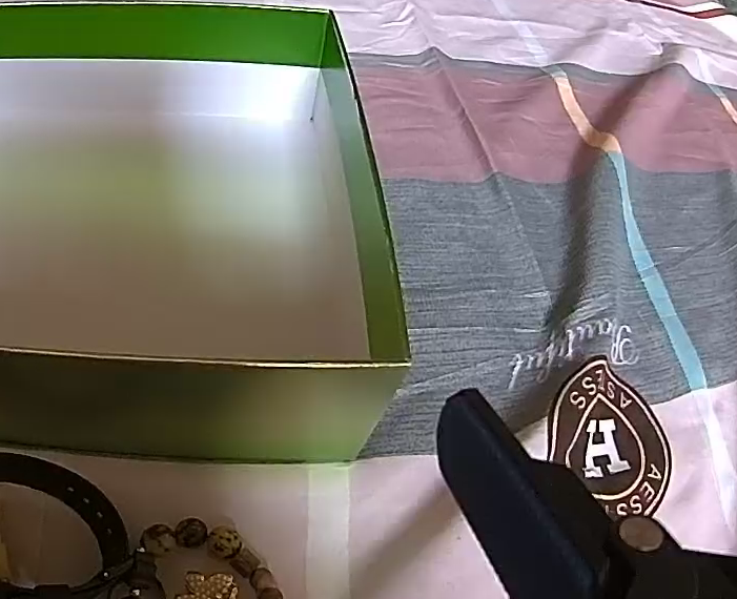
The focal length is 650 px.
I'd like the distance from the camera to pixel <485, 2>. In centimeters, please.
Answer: 50.9 cm.
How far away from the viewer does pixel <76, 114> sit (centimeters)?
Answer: 31.6 cm.
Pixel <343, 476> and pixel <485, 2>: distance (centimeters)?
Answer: 42.7 cm.
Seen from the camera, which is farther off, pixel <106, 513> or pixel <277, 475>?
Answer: Pixel <277, 475>.
